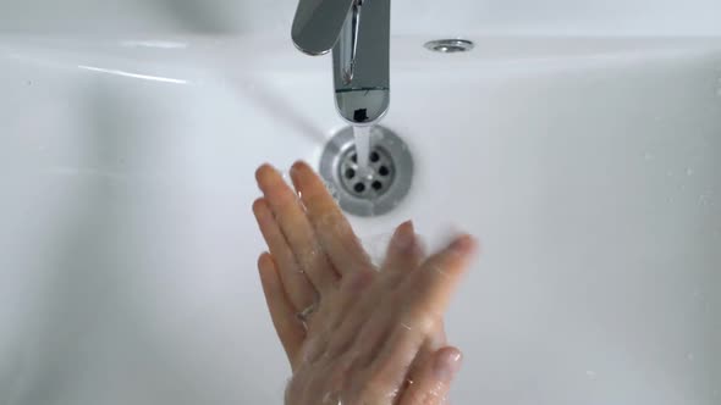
### Range to the drain hole at (450, 45)? (Unit: m)
Approx. 0.485m

### Determine whether the metal drain cover at (374, 178) is positioned at a distance of less than 0.3m from the camera. (Y/N)
N

### Find the real distance, not the image one, between the metal drain cover at (374, 178) and the drain hole at (450, 45). (Unit: m)
Approx. 0.115m

### How far from the surface at (709, 326) is the surface at (351, 326)? (Unit: m)
Approx. 0.211m

### Which object has the greater depth, the surface at (351, 326) or the surface at (444, 167)?
The surface at (444, 167)

### Tell me the distance between the camera and the surface at (709, 326). (Unit: m)
Approx. 0.470m

### what is distance of the surface at (7, 303) to the camera
(Unit: m)
Approx. 0.469m

